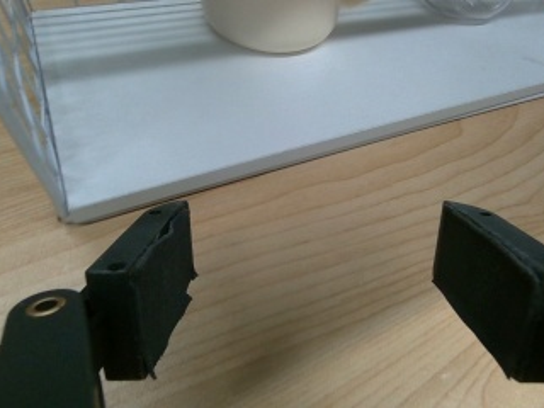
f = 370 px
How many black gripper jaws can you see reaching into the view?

There are two black gripper jaws.

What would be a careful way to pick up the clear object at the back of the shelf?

Grip it gently and lift it straight up, since it may be fragile and could slip.

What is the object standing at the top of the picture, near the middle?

It looks like a cream-coloured mug, with only its lower part in view.

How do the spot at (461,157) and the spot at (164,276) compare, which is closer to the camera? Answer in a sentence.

That would be the spot at (164,276).

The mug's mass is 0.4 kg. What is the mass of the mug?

The mug's mass is 0.4 kg.

